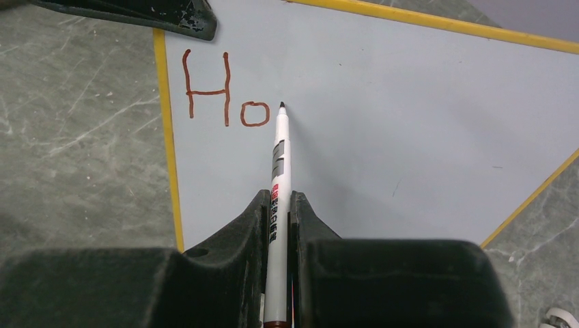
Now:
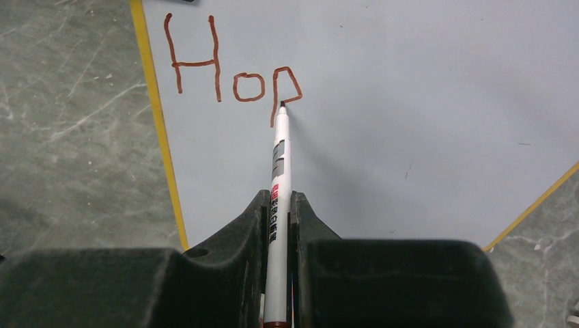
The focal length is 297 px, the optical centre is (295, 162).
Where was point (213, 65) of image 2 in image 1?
[224, 94]
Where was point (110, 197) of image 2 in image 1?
[107, 211]
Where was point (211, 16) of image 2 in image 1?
[226, 53]
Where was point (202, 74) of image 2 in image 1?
[213, 101]
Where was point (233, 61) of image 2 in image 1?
[242, 91]
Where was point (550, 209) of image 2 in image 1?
[522, 224]
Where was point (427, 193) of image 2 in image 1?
[412, 209]
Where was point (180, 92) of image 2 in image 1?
[191, 117]
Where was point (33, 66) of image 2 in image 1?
[34, 83]
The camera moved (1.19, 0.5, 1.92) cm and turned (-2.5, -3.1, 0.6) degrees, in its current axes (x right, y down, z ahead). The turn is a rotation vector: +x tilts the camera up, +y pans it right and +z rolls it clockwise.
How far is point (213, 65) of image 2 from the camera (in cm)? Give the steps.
Same point in image 1: (224, 94)
Lens distortion: small
Corrected for the turn = (224, 94) rotated by (2.5, 3.1, -0.6) degrees = (239, 82)
Disparity in x = 239 - 213 = 26 px
Pixels from centre = 239 - 295 = -56 px
Depth = (focal length * move right - pixels from centre * move ahead) / disparity = (297 * 1.19 - (-56) * 1.92) / 26 = (353.43 - (-107.52)) / 26 = 460.95 / 26 = 17.7 cm
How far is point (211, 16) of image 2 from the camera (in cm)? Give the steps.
Same point in image 1: (226, 53)
Lens distortion: small
Corrected for the turn = (226, 53) rotated by (2.5, 3.1, -0.6) degrees = (241, 40)
Disparity in x = 241 - 211 = 30 px
Pixels from centre = 241 - 295 = -54 px
Depth = (focal length * move right - pixels from centre * move ahead) / disparity = (297 * 1.19 - (-54) * 1.92) / 30 = (353.43 - (-103.68)) / 30 = 457.11 / 30 = 15.2 cm
